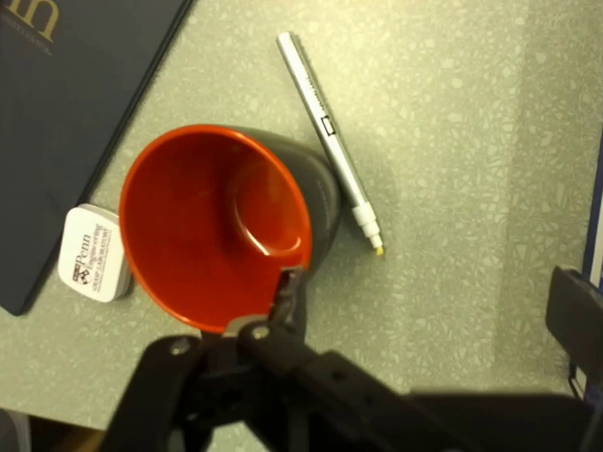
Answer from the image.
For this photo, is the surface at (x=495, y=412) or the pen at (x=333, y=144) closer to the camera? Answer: surface at (x=495, y=412)
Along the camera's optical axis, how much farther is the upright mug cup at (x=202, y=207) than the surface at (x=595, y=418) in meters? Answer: 0.182
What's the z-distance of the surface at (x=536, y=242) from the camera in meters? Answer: 0.229
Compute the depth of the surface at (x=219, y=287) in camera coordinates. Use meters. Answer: 0.237
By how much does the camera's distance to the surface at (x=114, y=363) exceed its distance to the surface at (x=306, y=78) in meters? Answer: 0.099
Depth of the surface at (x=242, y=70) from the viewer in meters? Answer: 0.265
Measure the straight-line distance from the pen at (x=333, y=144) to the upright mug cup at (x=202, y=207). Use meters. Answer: 0.079
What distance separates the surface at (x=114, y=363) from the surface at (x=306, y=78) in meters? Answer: 0.247
